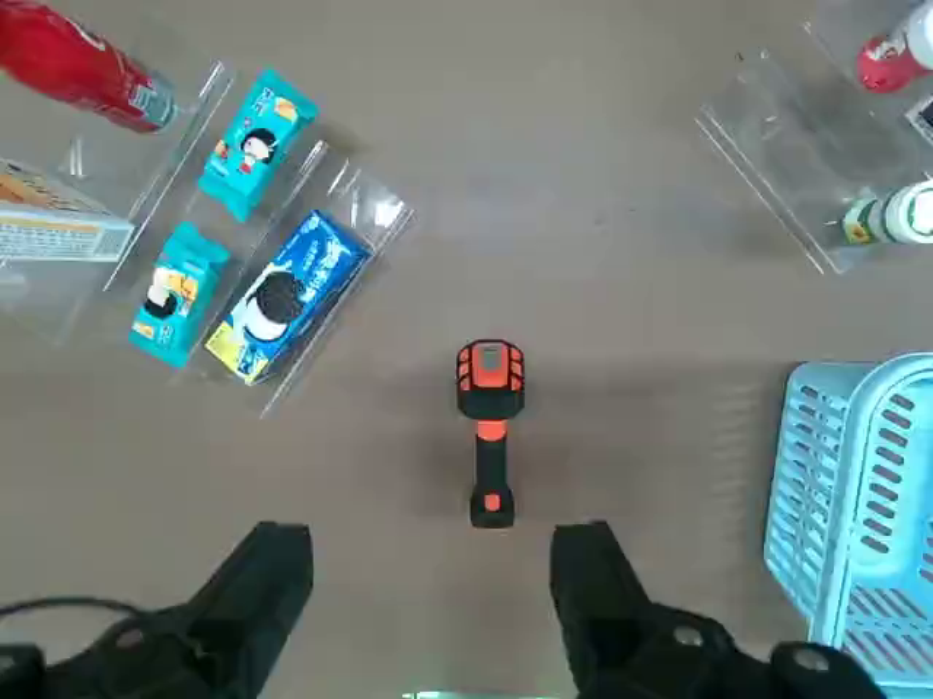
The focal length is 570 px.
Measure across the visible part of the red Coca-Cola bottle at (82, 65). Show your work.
Physical span ≈ 4.9 cm
Edge pixels: (64, 100), (98, 36)
Apparent span = √((98 − 64)² + (100 − 36)²) = 72 px
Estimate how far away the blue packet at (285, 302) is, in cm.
57.0
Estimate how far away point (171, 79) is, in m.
0.599
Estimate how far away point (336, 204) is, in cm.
61.5
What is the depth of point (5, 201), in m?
0.360
